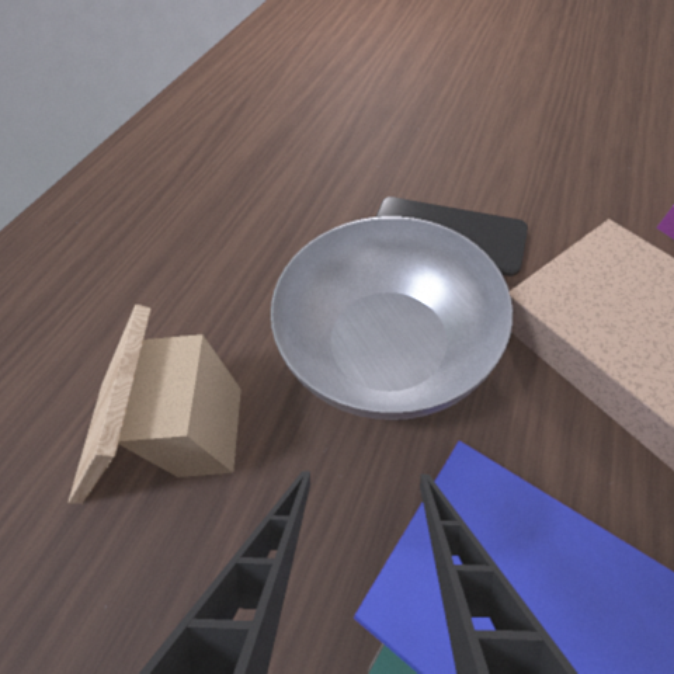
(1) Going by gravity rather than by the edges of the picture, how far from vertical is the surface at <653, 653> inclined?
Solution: 72 degrees
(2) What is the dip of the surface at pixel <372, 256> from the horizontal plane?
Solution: 51 degrees
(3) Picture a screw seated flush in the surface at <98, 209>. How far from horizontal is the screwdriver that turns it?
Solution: 90 degrees
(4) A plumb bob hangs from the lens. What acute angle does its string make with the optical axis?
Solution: 32 degrees
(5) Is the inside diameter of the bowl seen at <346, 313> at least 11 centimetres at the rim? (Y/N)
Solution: Y
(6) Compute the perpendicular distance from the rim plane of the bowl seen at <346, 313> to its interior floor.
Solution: 5 centimetres
